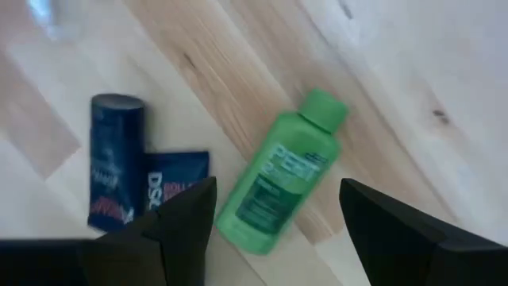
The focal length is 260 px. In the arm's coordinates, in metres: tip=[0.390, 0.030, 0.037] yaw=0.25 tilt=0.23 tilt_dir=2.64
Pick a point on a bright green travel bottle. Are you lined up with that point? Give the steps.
Bright green travel bottle: at (298, 152)
Where the gripper would land: (283, 169)
Offset right in the image ≈ 0.007 m
Offset up in the image ≈ 0.010 m
Image right, in the arm's axes = (cos(yaw), sin(yaw)) = (cos(0.25), sin(0.25)) = (0.969, 0.247)
Image up, in the arm's axes = (-sin(yaw), cos(yaw)) = (-0.247, 0.969)
Move = offset right · image right + offset up · image up = 0.007 · (0.969, 0.247) + 0.010 · (-0.247, 0.969) = (0.004, 0.011) m
Goal = tip + move = (0.390, 0.030) + (0.004, 0.011) = (0.394, 0.041) m
Distance to move = √(0.004² + 0.011²) = 0.012 m
Lined up (within 0.02 m)? 0.012 < 0.02, so yes
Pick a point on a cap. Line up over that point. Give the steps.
Cap: at (323, 110)
Where the gripper would land: (283, 169)
Offset right in the image ≈ 0.018 m
Offset up in the image ≈ 0.030 m
Image right, in the arm's axes = (cos(yaw), sin(yaw)) = (cos(0.25), sin(0.25)) = (0.969, 0.247)
Image up, in the arm's axes = (-sin(yaw), cos(yaw)) = (-0.247, 0.969)
Move = offset right · image right + offset up · image up = 0.018 · (0.969, 0.247) + 0.030 · (-0.247, 0.969) = (0.010, 0.034) m
Goal = tip + move = (0.390, 0.030) + (0.010, 0.034) = (0.400, 0.064) m
Distance to move = √(0.010² + 0.034²) = 0.035 m
Lined up already (within 0.02 m)? 0.035 ≥ 0.02, so no
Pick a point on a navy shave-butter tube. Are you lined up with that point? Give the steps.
Navy shave-butter tube: at (117, 130)
Where the gripper would land: (283, 169)
Offset right in the image ≈ -0.095 m
Offset up in the image ≈ 0.018 m
Image right, in the arm's axes = (cos(yaw), sin(yaw)) = (cos(0.25), sin(0.25)) = (0.969, 0.247)
Image up, in the arm's axes = (-sin(yaw), cos(yaw)) = (-0.247, 0.969)
Move = offset right · image right + offset up · image up = -0.095 · (0.969, 0.247) + 0.018 · (-0.247, 0.969) = (-0.097, -0.006) m
Goal = tip + move = (0.390, 0.030) + (-0.097, -0.006) = (0.293, 0.024) m
Distance to move = √((-0.097)² + (-0.006)²) = 0.097 m
Lined up (within 0.02 m)? 0.097 ≥ 0.02, so no
